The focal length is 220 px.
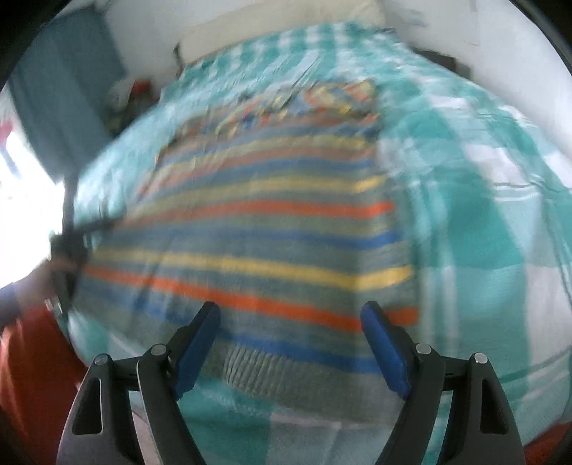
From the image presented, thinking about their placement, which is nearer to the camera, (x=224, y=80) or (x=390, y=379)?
(x=390, y=379)

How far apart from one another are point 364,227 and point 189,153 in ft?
0.953

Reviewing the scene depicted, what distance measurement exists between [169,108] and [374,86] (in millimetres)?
986

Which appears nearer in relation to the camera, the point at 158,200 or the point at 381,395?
the point at 381,395

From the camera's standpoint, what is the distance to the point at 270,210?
17.6cm

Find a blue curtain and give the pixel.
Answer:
(68, 74)

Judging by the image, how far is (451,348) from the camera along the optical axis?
0.090 metres

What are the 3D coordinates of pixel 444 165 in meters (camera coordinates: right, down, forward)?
(0.149, -0.076, 0.164)

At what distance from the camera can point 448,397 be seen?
74 millimetres

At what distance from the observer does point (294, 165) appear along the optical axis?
203 mm

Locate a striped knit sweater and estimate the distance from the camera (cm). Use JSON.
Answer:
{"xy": [271, 229], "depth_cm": 16.4}

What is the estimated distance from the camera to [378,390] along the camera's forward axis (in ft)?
0.303

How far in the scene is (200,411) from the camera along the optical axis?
4.07 inches

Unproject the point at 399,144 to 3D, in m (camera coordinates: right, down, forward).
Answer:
(0.119, -0.109, 0.201)

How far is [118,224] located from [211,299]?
0.745 ft

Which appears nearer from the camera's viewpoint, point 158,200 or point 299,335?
point 299,335

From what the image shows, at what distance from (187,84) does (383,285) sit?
178.3 centimetres

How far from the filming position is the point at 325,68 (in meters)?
0.513

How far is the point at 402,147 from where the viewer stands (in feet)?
0.643
